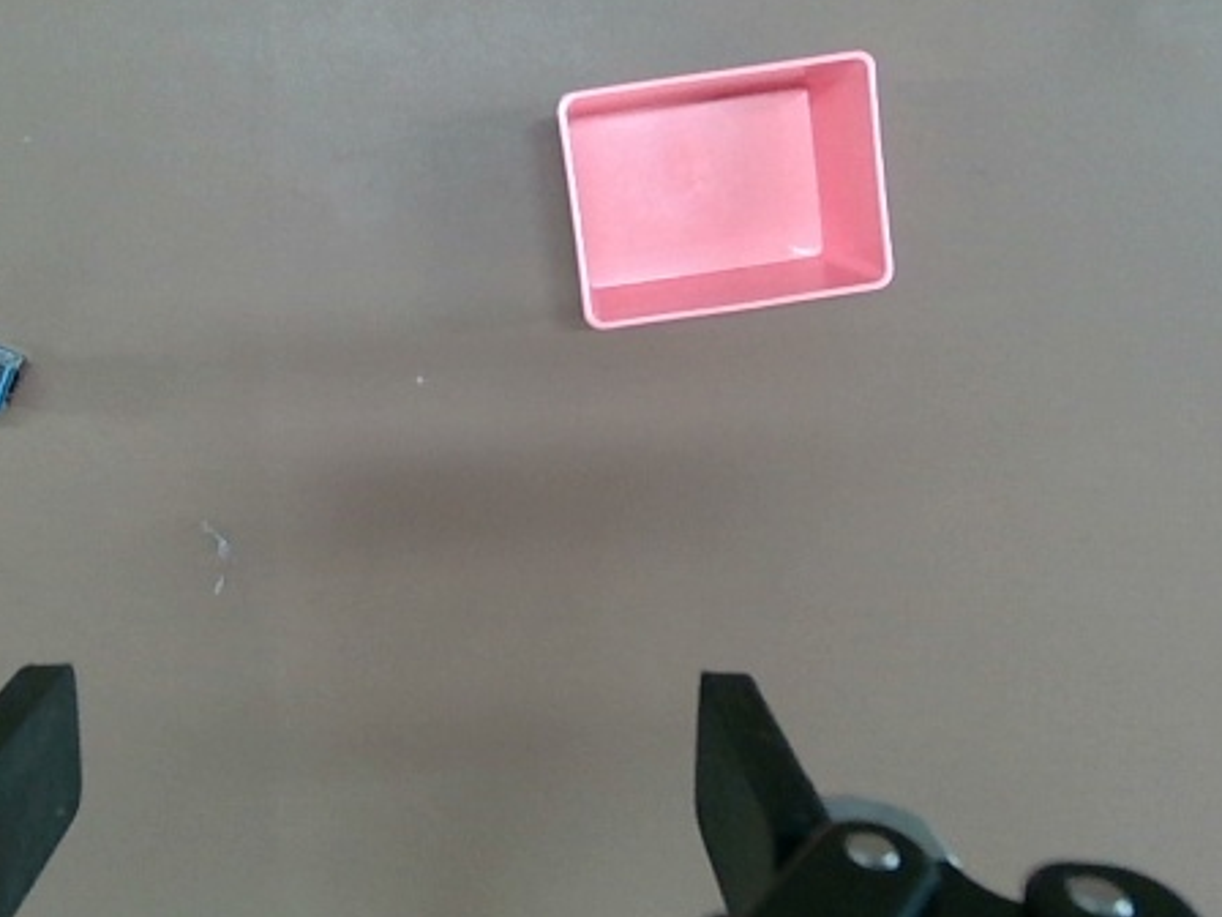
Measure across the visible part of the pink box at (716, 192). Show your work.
True size ≈ 15.2 cm
Edges: (571, 212), (882, 170)
Apparent size = √((882 - 571)² + (212 - 170)²) = 314 px
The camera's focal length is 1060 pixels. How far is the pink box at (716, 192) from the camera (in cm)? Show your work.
Distance from the camera = focal length · true size / apparent size = 1060 · 15.2 / 314 = 51.3 cm
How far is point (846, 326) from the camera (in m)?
0.560
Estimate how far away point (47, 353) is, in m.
0.559
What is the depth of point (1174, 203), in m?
0.552
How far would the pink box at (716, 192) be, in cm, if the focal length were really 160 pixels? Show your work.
Distance from the camera = focal length · true size / apparent size = 160 · 15.2 / 314 = 7.7 cm
